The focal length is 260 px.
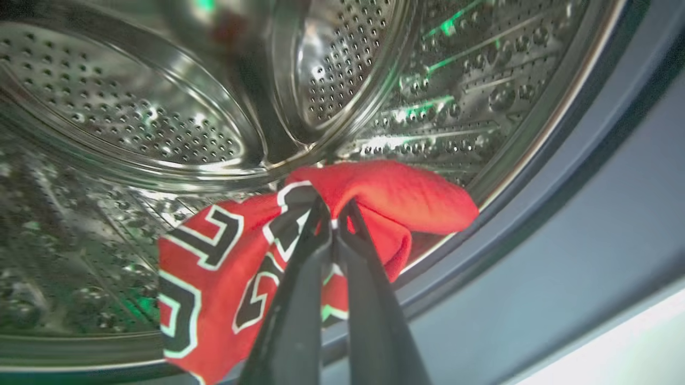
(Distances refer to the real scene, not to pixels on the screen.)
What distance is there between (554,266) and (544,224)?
26 mm

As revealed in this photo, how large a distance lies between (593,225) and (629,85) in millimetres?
73

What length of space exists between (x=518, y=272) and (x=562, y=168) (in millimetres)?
72

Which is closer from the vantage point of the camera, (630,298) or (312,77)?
(630,298)

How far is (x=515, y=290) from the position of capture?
0.554 feet

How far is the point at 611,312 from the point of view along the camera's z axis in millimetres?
130

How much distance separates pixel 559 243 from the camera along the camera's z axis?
15.5cm

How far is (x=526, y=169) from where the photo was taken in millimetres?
187

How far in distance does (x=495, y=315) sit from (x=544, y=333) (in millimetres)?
28

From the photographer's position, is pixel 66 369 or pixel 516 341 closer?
pixel 66 369

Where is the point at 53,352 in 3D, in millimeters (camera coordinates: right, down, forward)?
(-141, 83, 121)

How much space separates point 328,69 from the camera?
0.383 meters

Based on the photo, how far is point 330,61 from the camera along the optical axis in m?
0.379

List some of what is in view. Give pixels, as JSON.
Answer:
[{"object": "red jersey", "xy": [214, 267]}, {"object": "steel drum", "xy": [134, 123]}]

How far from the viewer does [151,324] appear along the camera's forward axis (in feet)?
0.566

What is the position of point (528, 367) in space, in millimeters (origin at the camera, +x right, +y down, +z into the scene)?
(112, 108, 151)

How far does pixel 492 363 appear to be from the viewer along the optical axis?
0.526 feet

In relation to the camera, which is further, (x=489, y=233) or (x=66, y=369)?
(x=489, y=233)
